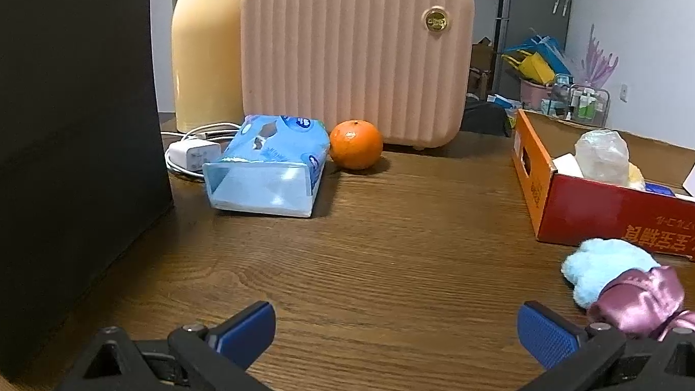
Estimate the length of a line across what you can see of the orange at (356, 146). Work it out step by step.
True size ≈ 5.8 cm
Endpoints: (356, 120), (356, 170)
Size in the image = 170 - 120 = 50 px
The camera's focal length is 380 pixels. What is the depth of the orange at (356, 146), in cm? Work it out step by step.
Depth = focal length * true size / size in the image = 380 * 5.8 / 50 = 44.1 cm
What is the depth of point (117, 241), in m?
0.264
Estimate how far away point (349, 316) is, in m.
0.245
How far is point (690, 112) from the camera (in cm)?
106.9
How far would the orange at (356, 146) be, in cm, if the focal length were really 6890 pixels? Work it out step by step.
Depth = focal length * true size / size in the image = 6890 * 5.8 / 50 = 799.2 cm
